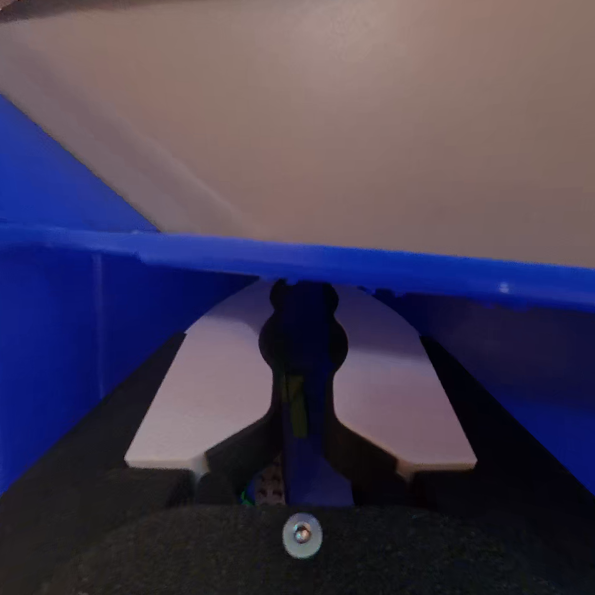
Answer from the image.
**Where along the depth axis is pixel (26,123), counting from the camera?**
In this image, the depth of pixel (26,123) is roughly 6.2 inches.

**Need depth of pixel (59,451) from the camera.**
From where the picture was taken, pixel (59,451) is about 2.5 inches away.

**In this picture, how far from the camera is pixel (561,520)?**
The camera's distance to pixel (561,520) comes out to 2.1 inches.

**Does pixel (444,75) sit beyond the 2.6 inches mark from the camera? Reply YES or NO.**
YES

**Please tell me the depth of pixel (101,204) as seen from the camera.**
The z-distance from the camera to pixel (101,204) is 5.6 inches.

**Tell me the distance from the camera to pixel (334,107).**
The distance from the camera to pixel (334,107) is 5.4 inches.

**distance camera pixel (112,203)**
The depth at pixel (112,203) is 6.0 inches.

